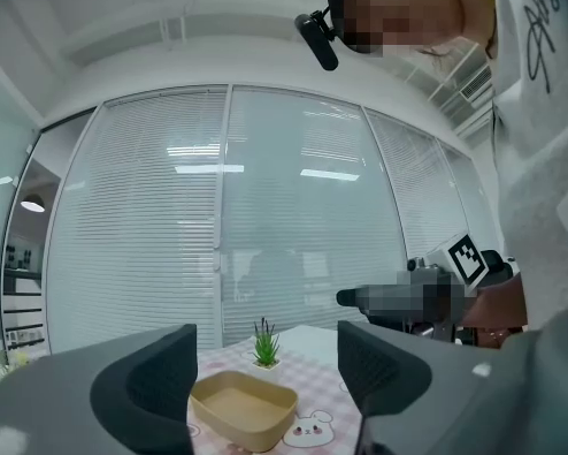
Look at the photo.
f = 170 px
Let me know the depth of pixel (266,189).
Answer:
Looks like 89.5 cm.
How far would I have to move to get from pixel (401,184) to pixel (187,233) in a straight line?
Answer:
I'd say 144.4 cm.
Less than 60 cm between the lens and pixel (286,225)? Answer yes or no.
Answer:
No
